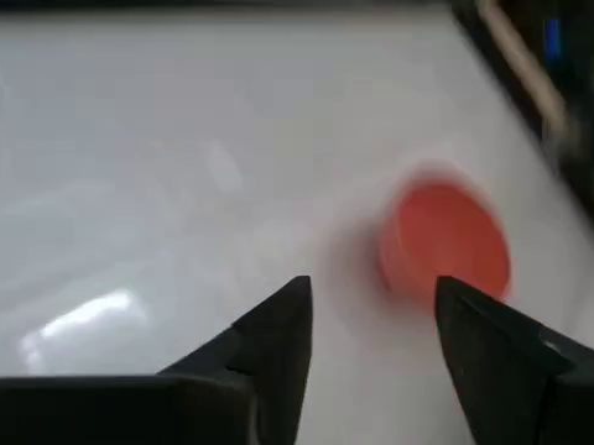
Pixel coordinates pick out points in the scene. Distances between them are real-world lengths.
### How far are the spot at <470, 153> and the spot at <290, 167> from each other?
336 mm

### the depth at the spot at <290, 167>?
435 mm

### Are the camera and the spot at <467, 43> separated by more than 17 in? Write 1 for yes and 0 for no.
1

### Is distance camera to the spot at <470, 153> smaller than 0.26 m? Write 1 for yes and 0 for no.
0

